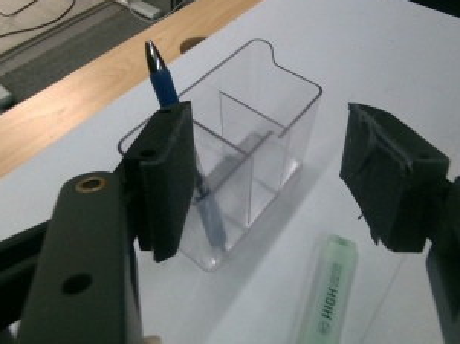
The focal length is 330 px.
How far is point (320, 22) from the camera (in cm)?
43.1
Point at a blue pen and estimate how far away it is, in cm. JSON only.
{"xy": [161, 75], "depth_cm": 17.4}
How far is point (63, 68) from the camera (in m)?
1.366
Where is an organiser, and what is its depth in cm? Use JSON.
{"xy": [260, 144], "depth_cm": 17.9}
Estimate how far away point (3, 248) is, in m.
0.070
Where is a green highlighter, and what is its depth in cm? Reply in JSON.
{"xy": [333, 297], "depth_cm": 21.5}
